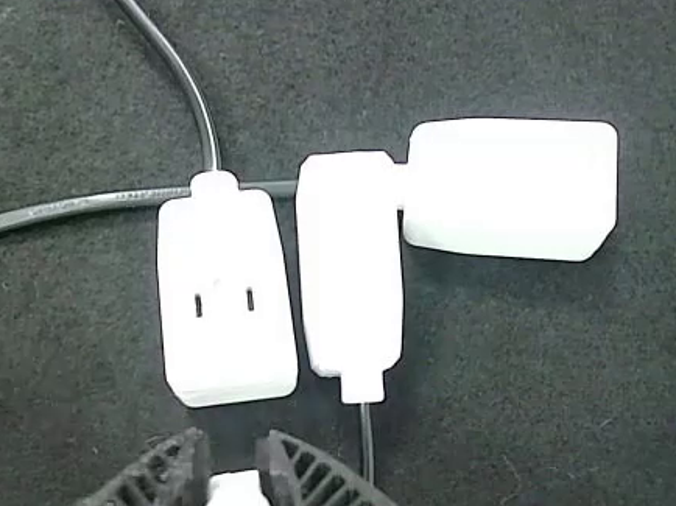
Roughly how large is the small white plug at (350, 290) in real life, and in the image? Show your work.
True size ≈ 5.6 cm
Edge pixels: (346, 153), (354, 402)
Size in the image = √((354 − 346)² + (402 − 153)²) = 249 px
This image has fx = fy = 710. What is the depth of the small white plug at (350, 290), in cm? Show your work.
Distance = focal length × true size ÷ size in the image = 710 × 5.6 ÷ 249 = 16.0 cm
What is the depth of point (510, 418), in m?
0.18
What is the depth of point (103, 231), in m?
0.19
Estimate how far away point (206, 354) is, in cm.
15.8
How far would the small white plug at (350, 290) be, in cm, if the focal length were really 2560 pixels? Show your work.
Distance = focal length × true size ÷ size in the image = 2560 × 5.6 ÷ 249 = 57.6 cm
